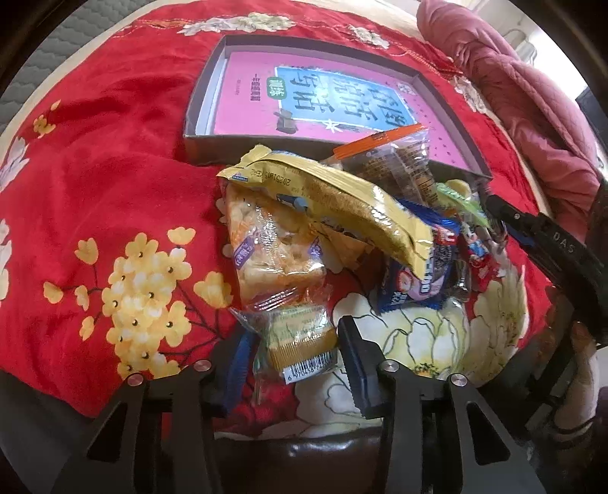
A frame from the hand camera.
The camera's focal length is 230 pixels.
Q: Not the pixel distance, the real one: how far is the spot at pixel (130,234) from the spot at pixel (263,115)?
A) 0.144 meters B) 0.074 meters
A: A
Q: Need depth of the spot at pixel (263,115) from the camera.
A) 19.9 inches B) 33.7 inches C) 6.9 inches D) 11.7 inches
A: C
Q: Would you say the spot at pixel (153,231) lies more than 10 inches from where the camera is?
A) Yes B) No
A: B
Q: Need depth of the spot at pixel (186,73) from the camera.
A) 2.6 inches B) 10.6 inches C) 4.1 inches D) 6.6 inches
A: D
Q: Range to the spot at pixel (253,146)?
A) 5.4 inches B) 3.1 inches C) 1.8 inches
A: A
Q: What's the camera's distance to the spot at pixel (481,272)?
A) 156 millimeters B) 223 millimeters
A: A
